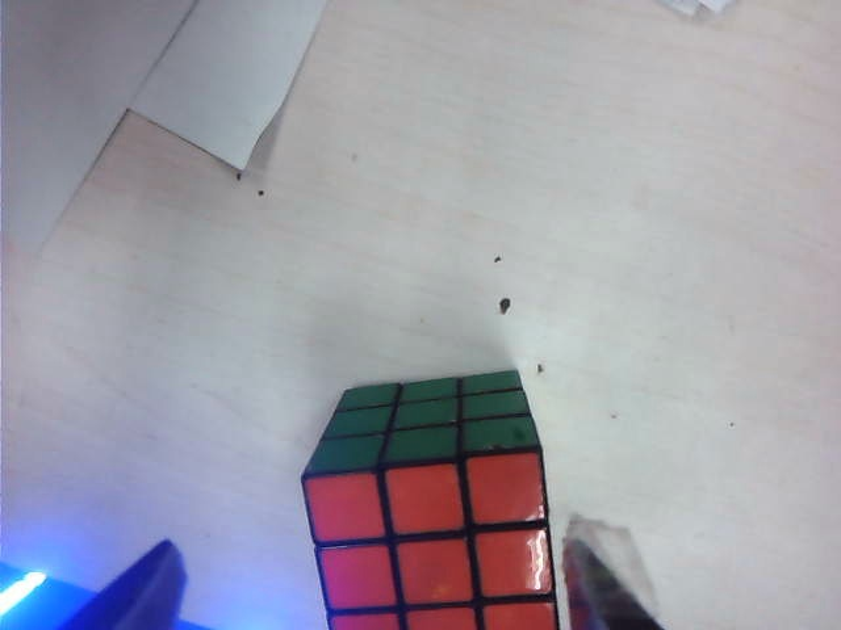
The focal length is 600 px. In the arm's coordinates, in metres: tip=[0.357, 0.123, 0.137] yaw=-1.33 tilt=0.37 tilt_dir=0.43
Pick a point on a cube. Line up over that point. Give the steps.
Cube: at (425, 479)
Going straight down, the gripper lands at: (422, 388)
Error right in the image ≈ 0.005 m
Error up in the image ≈ -0.010 m
Image right, in the arm's axes = (cos(yaw), sin(yaw)) = (cos(-1.33), sin(-1.33)) = (0.238, -0.971)
Image up, in the arm's axes = (-sin(yaw), cos(yaw)) = (0.971, 0.238)
Move = error right × image right + error up × image up = 0.005 × (0.238, -0.971) + (-0.010) × (0.971, 0.238) = (-0.009, -0.007) m
Goal = tip + move = (0.357, 0.123) + (-0.009, -0.007) = (0.348, 0.116) m
Distance to move = √((-0.009)² + (-0.007)²) = 0.011 m
Already lined up (within 0.02 m)? 0.011 < 0.02, so yes
